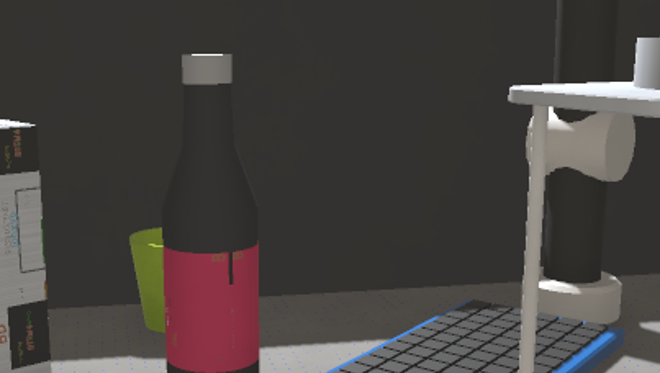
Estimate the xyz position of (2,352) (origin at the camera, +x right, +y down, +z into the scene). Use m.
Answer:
(-0.214, 0.109, 0.541)

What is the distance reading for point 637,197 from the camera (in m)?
1.152

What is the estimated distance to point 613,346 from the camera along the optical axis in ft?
2.239

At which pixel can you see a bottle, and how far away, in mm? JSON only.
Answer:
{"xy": [210, 259], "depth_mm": 507}

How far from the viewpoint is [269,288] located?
1.043 m

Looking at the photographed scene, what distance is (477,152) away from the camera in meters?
1.085

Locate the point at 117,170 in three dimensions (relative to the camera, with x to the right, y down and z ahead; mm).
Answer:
(-244, -18, 972)

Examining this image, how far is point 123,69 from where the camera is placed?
95.6 centimetres

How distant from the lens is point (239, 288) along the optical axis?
518mm

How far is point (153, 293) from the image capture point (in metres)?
0.699

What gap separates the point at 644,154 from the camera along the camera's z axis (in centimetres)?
114.4
